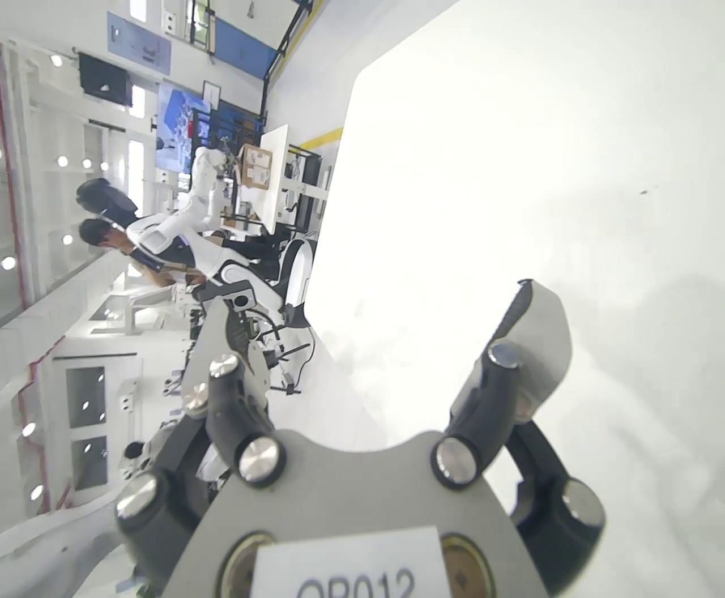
Figure out whether the surface at (388,239) or the surface at (333,423) is nearer the camera. Tell me briefly.
That's the surface at (388,239).
How far is the surface at (157,175) from me, looking through this camera? Tell me briefly.
It's roughly 4476 millimetres from the lens.
Which is the more faraway one, the surface at (329,267) or the surface at (588,517)? Tell me briefly.
The surface at (329,267) is the more distant one.
what's the real distance the surface at (519,451) to the surface at (588,517)
Tell me briefly.
About 18 millimetres.
In this picture, how far from the camera is the surface at (519,451)? Tell me briefly.
77 millimetres or so.
Does the surface at (558,522) sit beyond the 30 millimetres mark from the camera?
yes
